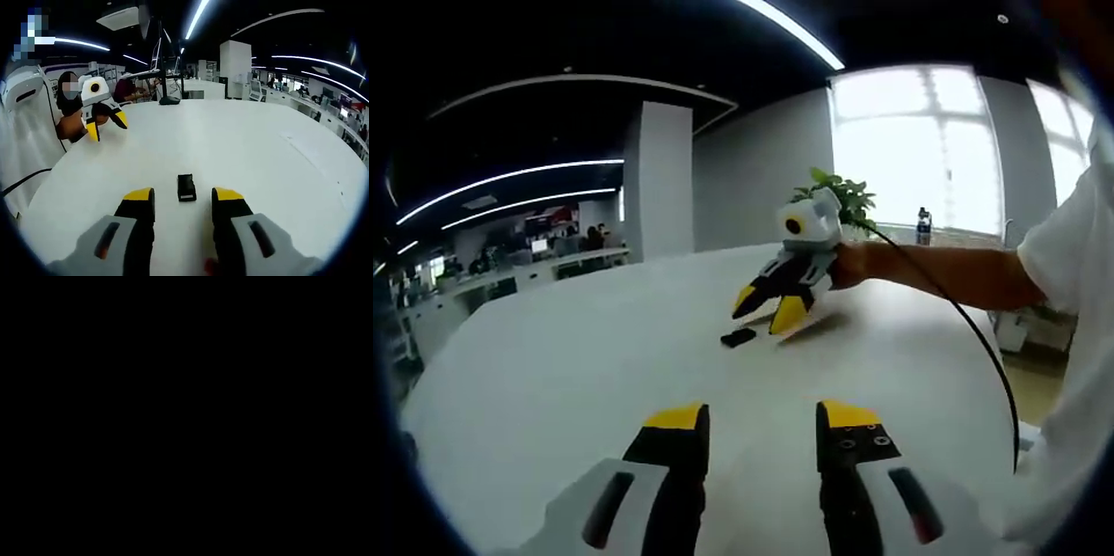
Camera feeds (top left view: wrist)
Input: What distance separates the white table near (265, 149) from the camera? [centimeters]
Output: about 20.9 centimeters
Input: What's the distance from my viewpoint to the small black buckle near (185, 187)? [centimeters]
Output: about 13.9 centimeters
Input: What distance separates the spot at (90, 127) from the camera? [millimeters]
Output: about 192 millimeters
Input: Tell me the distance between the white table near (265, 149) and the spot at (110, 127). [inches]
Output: about 16.7 inches
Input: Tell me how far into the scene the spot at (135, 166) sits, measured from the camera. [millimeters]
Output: about 184 millimeters
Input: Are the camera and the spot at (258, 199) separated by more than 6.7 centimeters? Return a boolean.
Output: true
